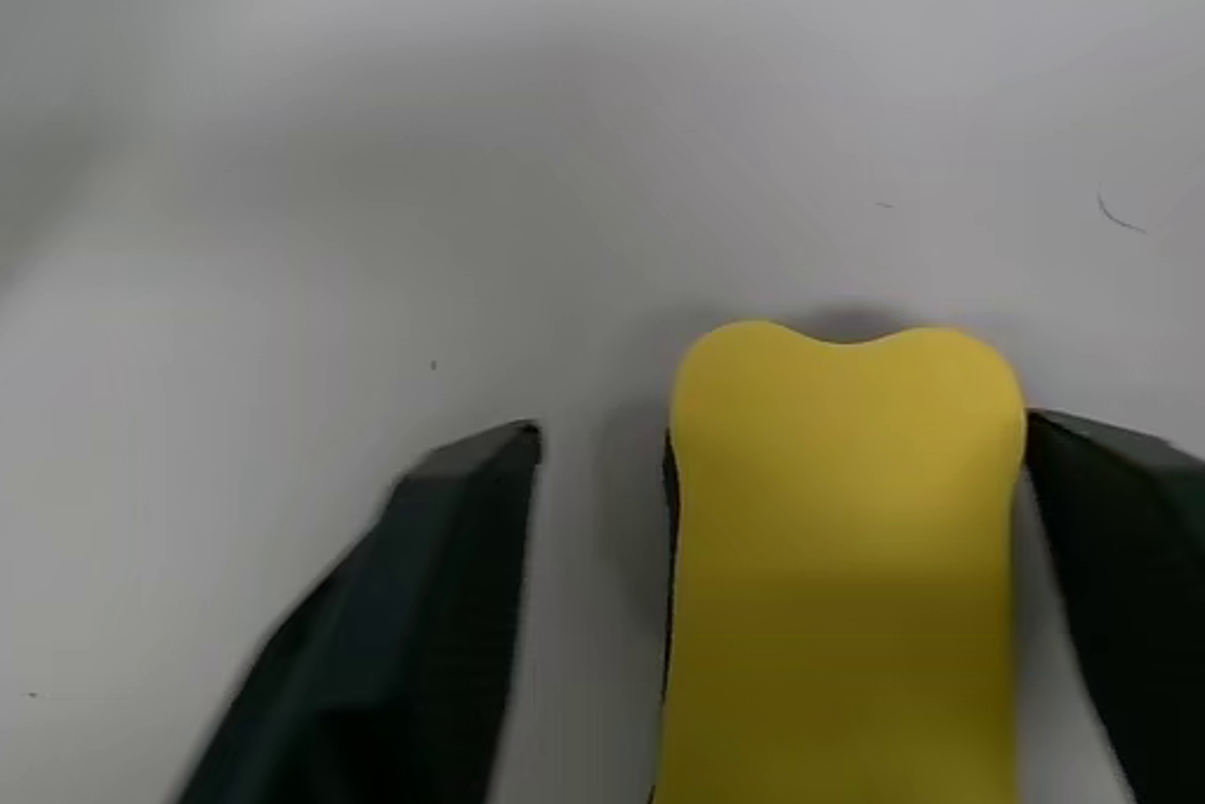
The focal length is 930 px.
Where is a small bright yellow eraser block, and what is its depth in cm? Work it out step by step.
Location: (838, 713)
Opposite edges: (673, 626), (1010, 629)
Size in the image = √((1010 − 673)² + (629 − 626)²) = 337 px
Physical size ≈ 3.2 cm
Depth = focal length × physical size ÷ size in the image = 930 × 3.2 ÷ 337 = 8.8 cm
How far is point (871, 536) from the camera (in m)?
0.089
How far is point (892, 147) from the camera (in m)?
0.115
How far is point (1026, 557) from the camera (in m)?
0.114
